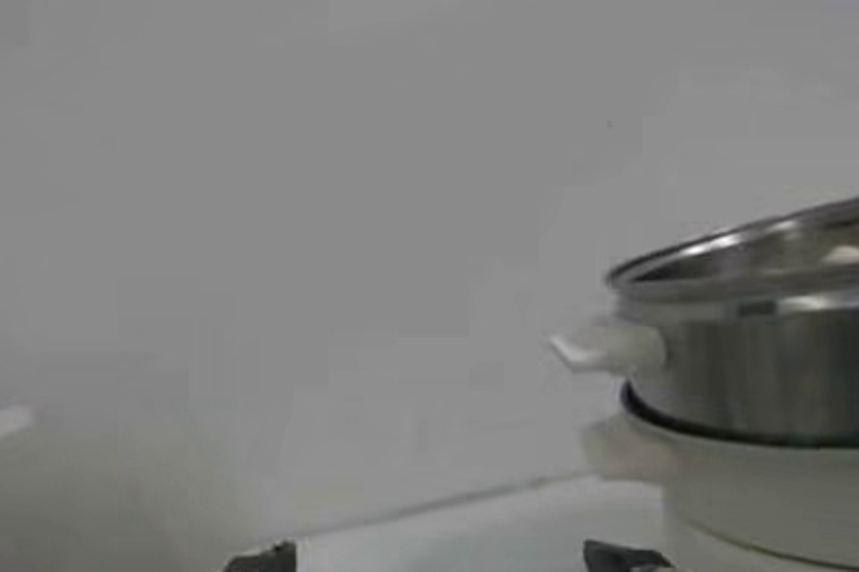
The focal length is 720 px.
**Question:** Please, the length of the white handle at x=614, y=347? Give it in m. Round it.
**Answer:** 0.06 m

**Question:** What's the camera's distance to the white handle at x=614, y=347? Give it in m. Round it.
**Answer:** 0.35 m

